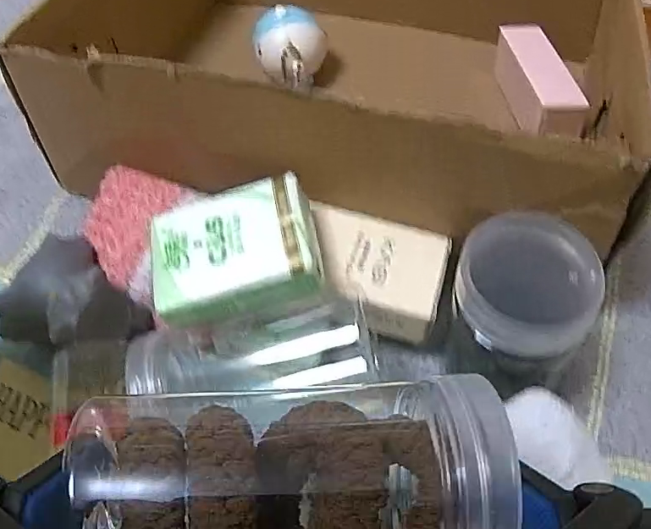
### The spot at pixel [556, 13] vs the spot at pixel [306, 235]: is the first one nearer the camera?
Nope.

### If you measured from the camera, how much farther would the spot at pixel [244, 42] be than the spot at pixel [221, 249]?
18.8 cm.

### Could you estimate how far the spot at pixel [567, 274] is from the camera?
21.1 cm.

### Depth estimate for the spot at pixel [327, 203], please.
27.1 cm.

